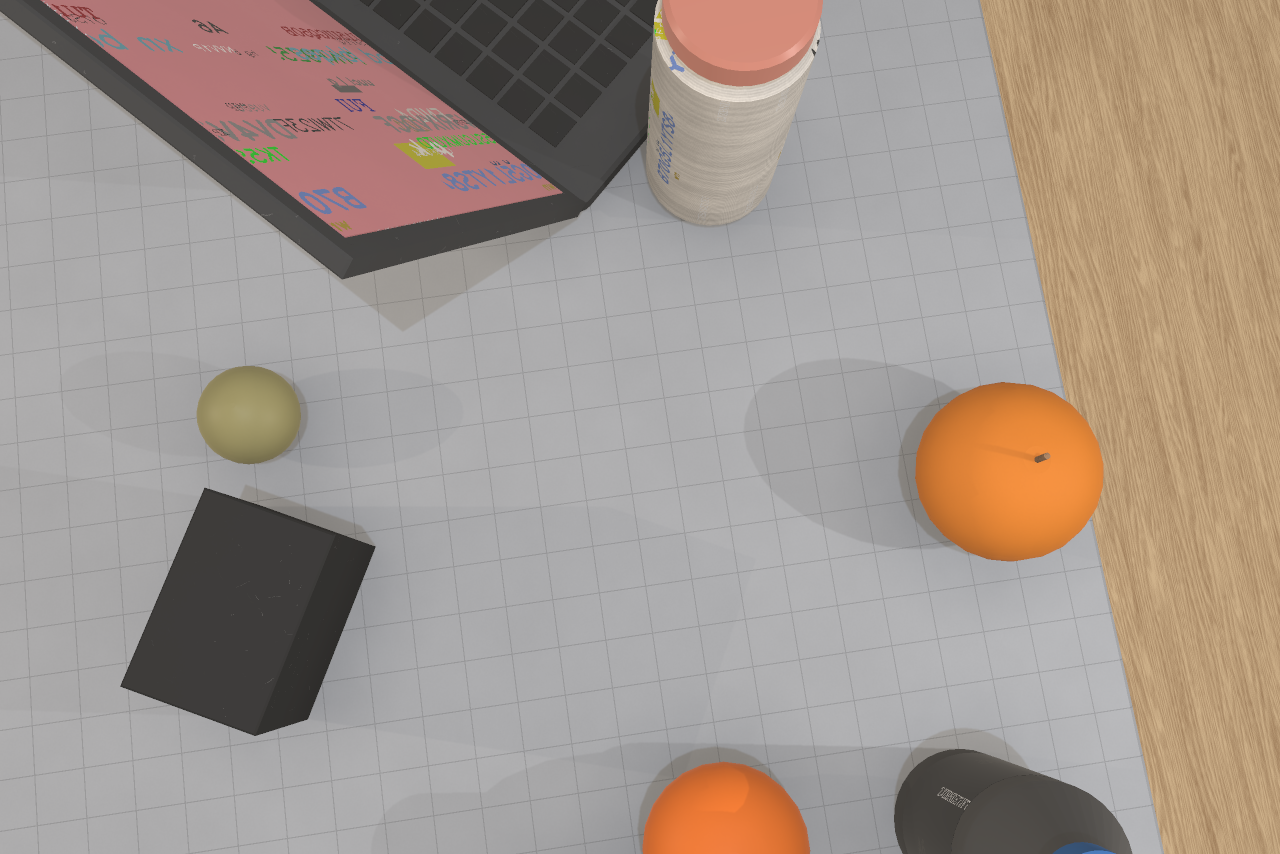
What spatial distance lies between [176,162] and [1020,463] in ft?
1.325

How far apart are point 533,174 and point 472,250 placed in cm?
4.8

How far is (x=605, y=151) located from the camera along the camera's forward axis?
0.515 m

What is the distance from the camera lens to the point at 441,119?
19.18 inches

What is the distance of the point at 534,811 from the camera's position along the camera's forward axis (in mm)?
476

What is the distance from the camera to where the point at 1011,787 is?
15.25 inches

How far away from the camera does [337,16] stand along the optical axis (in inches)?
20.61

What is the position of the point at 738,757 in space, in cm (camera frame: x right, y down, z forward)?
(4.3, 14.4, 48.1)

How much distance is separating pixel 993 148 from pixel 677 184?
0.164 meters

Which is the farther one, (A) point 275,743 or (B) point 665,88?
(A) point 275,743

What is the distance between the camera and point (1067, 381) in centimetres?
132.5

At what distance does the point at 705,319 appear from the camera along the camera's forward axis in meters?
0.515

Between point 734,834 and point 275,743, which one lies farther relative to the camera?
point 275,743

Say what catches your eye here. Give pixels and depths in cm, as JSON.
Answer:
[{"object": "ball", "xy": [248, 414], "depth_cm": 46.1}]

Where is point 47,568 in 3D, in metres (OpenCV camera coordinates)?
(-0.262, 0.063, 0.490)

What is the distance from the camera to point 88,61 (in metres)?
0.344

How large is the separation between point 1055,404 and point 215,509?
1.097 ft

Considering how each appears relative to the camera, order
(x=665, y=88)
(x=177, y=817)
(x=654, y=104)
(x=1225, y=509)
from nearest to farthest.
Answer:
(x=665, y=88) < (x=654, y=104) < (x=177, y=817) < (x=1225, y=509)
